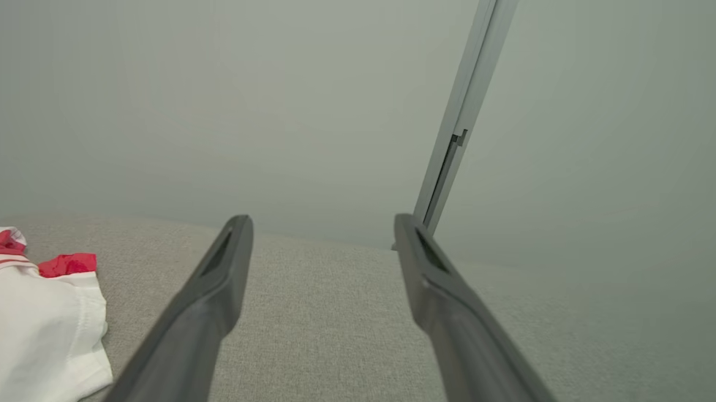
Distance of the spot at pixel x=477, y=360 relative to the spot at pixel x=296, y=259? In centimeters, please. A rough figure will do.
37
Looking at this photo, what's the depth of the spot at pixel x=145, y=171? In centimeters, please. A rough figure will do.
66
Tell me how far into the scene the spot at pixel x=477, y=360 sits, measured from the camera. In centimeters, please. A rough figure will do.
6
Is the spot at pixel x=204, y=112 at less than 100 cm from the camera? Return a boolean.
true
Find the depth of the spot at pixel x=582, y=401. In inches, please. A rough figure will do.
12
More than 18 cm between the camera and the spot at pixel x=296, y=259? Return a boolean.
true
